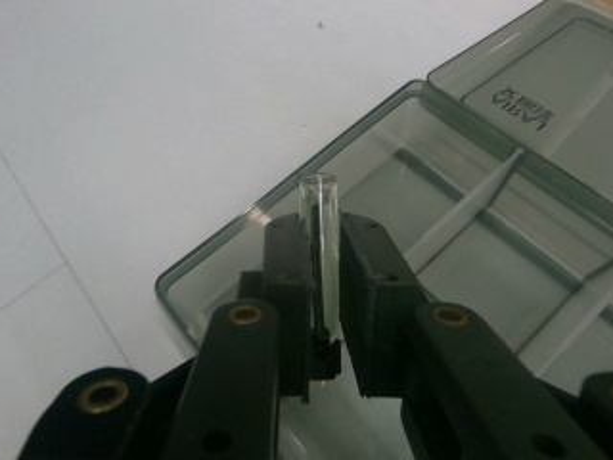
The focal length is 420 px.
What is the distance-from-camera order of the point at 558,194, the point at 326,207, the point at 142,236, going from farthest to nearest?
1. the point at 142,236
2. the point at 558,194
3. the point at 326,207

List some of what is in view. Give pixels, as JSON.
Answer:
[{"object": "small clear glass tube", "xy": [318, 217]}, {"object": "smoky clear plastic compartment box", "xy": [491, 238]}]

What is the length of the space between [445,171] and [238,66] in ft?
0.420

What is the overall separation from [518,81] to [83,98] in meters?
0.230

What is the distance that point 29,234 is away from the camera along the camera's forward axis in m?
0.193

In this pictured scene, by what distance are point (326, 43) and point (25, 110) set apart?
17.7 cm

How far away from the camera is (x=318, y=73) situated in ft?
0.748

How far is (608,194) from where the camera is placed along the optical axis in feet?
0.610

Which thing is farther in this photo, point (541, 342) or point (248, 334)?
point (541, 342)

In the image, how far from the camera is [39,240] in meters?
0.192

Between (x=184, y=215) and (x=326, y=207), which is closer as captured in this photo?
(x=326, y=207)

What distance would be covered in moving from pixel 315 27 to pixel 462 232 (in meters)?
0.149

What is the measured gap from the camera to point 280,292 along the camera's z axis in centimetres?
7.6

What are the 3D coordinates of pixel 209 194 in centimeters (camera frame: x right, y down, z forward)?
(-4.7, -1.7, 19.8)

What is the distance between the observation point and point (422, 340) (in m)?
0.068

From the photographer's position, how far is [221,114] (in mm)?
220

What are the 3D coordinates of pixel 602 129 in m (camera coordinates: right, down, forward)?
(0.137, -0.047, 0.201)

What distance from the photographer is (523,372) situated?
0.192ft
